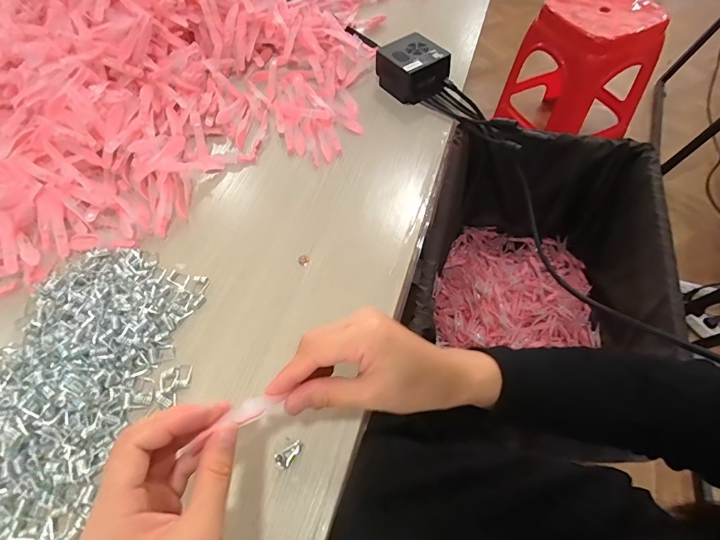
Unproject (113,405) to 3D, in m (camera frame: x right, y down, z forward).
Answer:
(-0.207, 0.114, 0.338)

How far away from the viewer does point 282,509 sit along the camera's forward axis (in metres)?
0.303

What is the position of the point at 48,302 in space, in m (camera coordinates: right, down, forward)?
(-0.302, 0.032, 0.390)

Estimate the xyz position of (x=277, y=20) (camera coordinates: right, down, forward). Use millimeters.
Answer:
(-119, -361, 580)

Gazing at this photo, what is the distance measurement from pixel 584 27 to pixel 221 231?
1229 millimetres

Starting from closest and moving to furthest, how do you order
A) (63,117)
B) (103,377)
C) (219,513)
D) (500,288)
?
1. (219,513)
2. (103,377)
3. (63,117)
4. (500,288)

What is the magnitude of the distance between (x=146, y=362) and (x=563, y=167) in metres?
1.074

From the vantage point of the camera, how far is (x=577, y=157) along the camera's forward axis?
1.031m

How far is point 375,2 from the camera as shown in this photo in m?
0.695

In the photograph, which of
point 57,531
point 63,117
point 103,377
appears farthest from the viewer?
point 63,117

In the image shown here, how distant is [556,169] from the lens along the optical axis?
3.526 feet

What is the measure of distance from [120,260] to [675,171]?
167.2cm

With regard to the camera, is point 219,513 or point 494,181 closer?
point 219,513

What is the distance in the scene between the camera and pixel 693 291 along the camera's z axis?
44.09 inches

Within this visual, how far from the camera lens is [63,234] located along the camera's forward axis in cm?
44.0

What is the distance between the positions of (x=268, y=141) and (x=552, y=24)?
3.603 feet

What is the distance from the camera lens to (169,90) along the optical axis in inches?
21.17

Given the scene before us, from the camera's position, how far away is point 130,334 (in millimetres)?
363

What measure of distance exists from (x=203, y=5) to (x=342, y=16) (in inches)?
8.44

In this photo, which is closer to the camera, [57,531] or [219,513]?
[219,513]

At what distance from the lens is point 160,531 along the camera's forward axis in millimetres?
196

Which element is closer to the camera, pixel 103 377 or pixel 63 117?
pixel 103 377

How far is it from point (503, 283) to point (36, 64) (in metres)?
1.027
